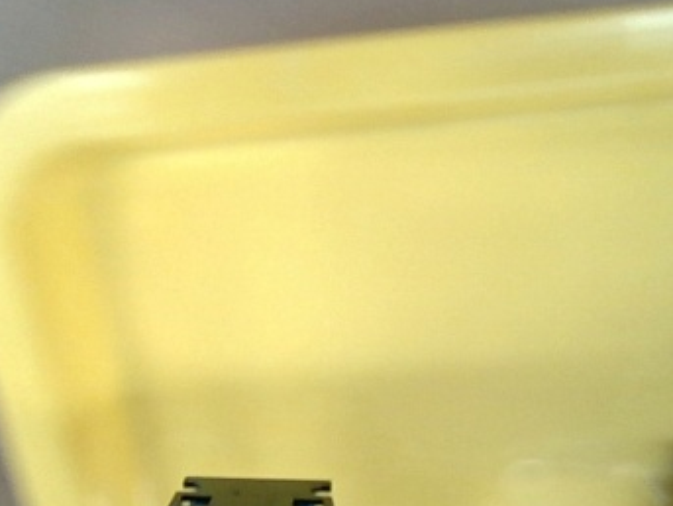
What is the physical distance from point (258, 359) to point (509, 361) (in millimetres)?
69

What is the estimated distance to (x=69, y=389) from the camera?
190mm

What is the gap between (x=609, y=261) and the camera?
203 mm

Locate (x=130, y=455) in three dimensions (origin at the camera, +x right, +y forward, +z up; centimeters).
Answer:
(-6.0, 21.3, -5.9)

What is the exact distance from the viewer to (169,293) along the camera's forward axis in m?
0.200

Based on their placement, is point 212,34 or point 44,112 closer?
point 44,112

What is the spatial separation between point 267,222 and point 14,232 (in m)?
0.061

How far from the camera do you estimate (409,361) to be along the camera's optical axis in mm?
209

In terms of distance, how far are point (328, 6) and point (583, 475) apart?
0.151 meters

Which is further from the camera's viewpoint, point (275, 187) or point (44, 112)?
point (275, 187)

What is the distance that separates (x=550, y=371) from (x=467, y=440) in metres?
0.031

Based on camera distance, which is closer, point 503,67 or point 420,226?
point 503,67

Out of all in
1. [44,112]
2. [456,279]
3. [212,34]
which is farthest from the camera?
[456,279]

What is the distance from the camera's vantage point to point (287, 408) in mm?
213

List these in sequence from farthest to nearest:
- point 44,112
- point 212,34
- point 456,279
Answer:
1. point 456,279
2. point 212,34
3. point 44,112

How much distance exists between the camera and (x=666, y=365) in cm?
21.4

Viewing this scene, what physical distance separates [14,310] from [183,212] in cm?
4.7

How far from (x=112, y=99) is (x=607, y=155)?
0.119m

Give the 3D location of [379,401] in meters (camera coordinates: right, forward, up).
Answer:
(0.012, 0.213, -0.042)

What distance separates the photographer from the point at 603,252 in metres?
0.201

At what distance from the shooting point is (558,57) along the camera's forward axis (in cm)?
15.8

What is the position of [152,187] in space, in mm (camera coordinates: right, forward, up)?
(-46, 190, 16)

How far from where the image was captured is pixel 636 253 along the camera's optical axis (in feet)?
0.663
